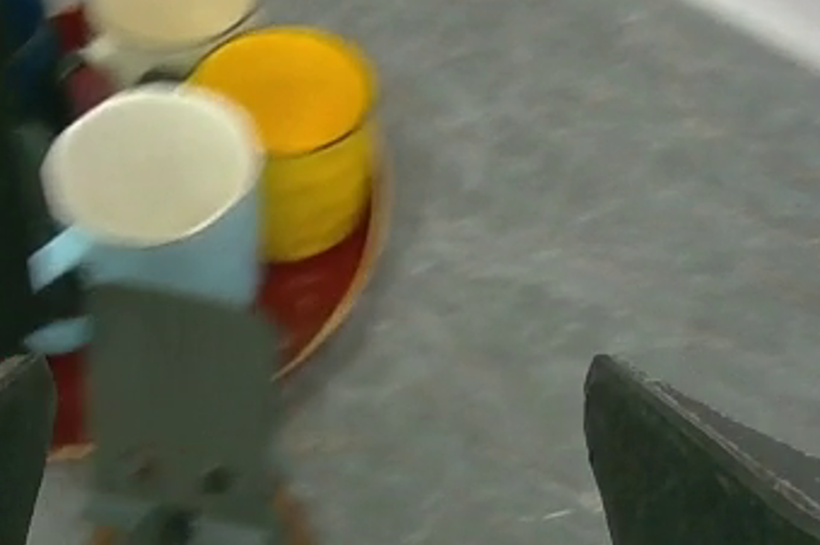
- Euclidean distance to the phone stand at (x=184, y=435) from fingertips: 0.184 metres
